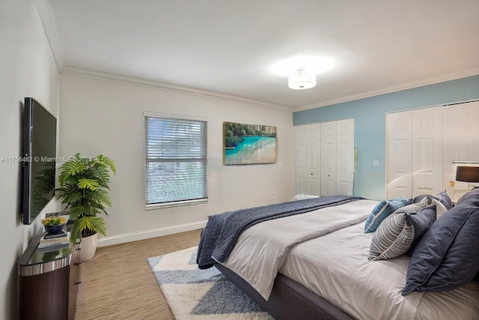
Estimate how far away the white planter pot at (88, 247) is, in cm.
288.7
